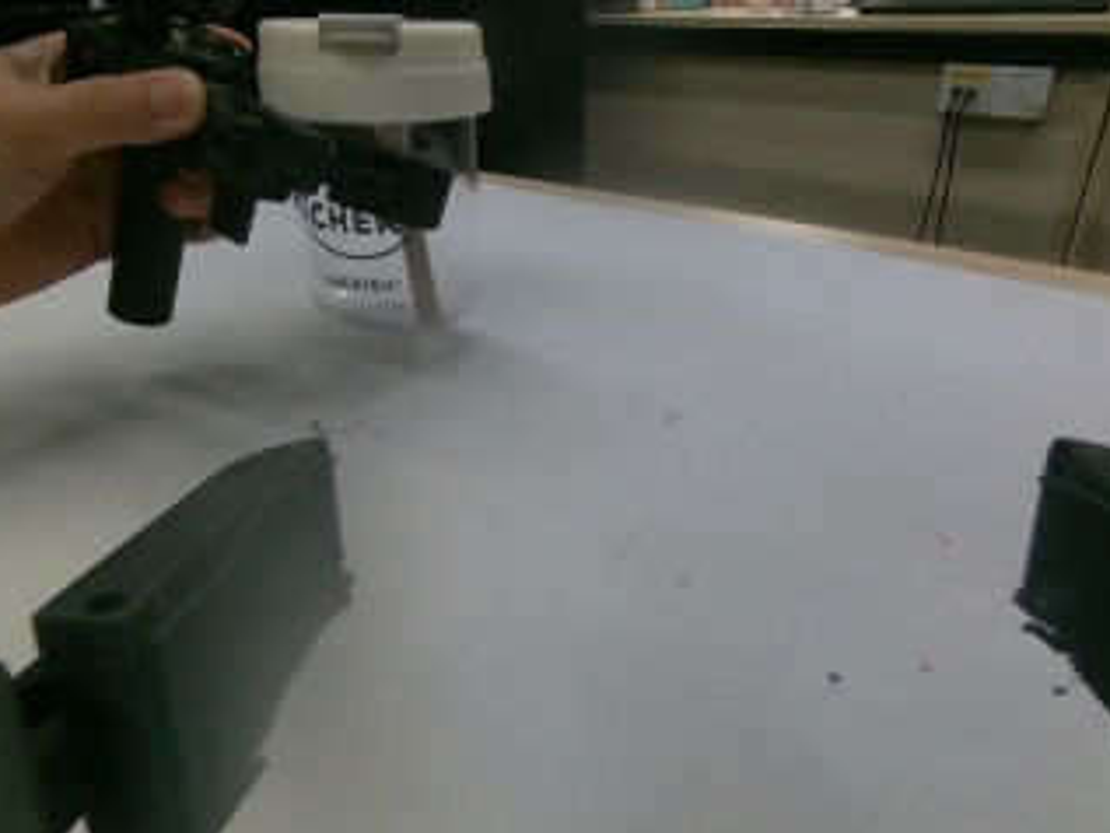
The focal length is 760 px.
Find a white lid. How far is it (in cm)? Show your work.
Location: (351, 68)
Endpoints: (260, 68), (484, 68)
Size in pixels = 484 - 260 = 224 px
True size: about 7.7 cm
Distance from the camera = focal length * true size / size in pixels = 760 * 7.7 / 224 = 26.1 cm
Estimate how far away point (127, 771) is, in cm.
6.0
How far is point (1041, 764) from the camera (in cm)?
15.6
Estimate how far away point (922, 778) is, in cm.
15.4
